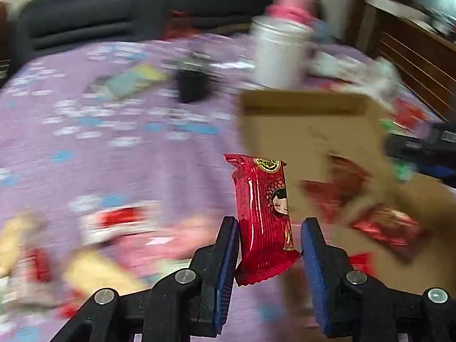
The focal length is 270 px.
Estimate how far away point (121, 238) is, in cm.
20.6
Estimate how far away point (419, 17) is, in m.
1.07
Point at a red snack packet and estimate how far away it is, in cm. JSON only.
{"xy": [268, 253], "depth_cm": 11.0}
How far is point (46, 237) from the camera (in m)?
0.19
